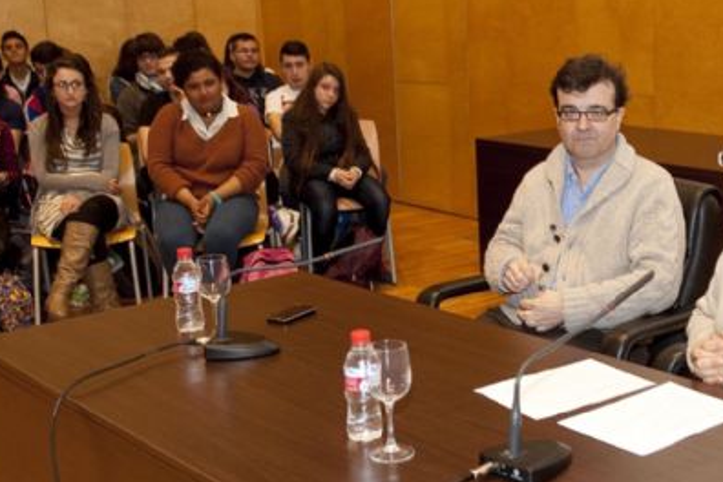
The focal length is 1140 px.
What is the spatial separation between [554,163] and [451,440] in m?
1.52

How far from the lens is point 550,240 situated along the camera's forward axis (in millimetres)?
3361

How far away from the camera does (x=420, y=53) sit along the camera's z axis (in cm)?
805

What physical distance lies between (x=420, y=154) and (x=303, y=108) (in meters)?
2.33

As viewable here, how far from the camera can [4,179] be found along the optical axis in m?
5.86

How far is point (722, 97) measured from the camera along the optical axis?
578 cm

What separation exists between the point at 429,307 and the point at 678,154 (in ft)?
8.38

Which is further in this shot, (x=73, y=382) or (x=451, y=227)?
(x=451, y=227)

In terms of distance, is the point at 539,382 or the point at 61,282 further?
the point at 61,282

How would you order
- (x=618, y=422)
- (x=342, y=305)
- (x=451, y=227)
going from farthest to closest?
(x=451, y=227)
(x=342, y=305)
(x=618, y=422)

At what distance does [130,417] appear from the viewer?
90.6 inches

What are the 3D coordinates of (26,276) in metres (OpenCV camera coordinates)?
(-1.66, 0.18, 5.81)

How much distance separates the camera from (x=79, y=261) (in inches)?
213

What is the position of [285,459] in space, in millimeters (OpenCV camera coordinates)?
(-134, 387, 2037)

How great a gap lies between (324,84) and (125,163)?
1084mm

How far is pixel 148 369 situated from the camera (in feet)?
8.51

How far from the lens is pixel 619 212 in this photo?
319 cm

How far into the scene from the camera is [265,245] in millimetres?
5825

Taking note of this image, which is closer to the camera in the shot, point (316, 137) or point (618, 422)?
point (618, 422)

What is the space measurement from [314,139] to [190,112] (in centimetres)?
70

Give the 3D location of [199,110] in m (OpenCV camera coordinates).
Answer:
(-0.78, -0.63, 5.63)

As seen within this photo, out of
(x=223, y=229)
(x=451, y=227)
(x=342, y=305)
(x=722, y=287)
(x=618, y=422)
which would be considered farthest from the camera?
(x=451, y=227)

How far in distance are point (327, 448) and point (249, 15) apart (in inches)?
313
